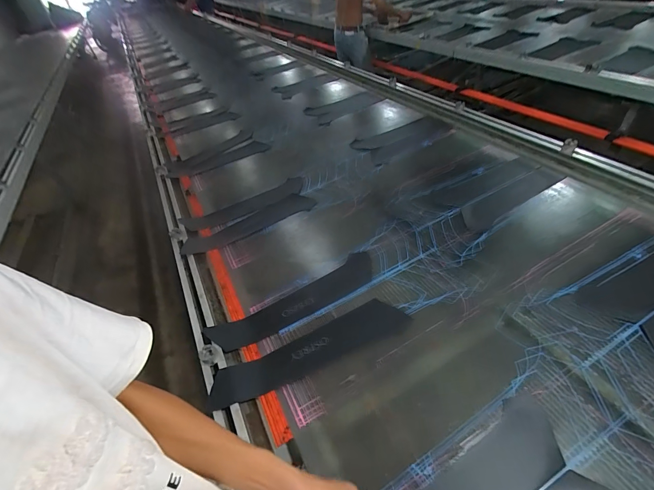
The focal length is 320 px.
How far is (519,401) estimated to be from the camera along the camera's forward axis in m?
0.597

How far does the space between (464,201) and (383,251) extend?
1.135 ft

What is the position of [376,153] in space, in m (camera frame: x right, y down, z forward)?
(0.210, -0.388, 1.340)

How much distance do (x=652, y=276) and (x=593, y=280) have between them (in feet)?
0.446

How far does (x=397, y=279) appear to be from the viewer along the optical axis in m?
0.832

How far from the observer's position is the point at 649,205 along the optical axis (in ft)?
3.089

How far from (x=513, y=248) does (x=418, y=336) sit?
400mm

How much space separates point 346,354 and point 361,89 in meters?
1.664

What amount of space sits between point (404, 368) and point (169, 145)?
153.7cm

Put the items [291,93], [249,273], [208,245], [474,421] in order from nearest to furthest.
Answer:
[474,421] < [249,273] < [208,245] < [291,93]

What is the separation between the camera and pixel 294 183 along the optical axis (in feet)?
3.962

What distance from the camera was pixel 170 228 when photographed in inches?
41.06

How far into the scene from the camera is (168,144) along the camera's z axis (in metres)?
1.591

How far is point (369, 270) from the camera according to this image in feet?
2.831

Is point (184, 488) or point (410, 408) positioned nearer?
point (184, 488)

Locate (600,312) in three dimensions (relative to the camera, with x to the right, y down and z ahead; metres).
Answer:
(0.606, 0.148, 0.701)

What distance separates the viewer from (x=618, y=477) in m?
0.504

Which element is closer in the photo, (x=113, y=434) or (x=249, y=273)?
(x=113, y=434)

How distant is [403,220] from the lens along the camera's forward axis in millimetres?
989

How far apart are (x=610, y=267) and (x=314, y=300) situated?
2.417ft

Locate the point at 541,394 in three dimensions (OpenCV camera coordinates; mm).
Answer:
(408, 284, 603)

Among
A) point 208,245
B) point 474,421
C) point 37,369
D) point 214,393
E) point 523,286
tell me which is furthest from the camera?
point 208,245

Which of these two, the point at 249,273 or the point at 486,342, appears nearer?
the point at 486,342
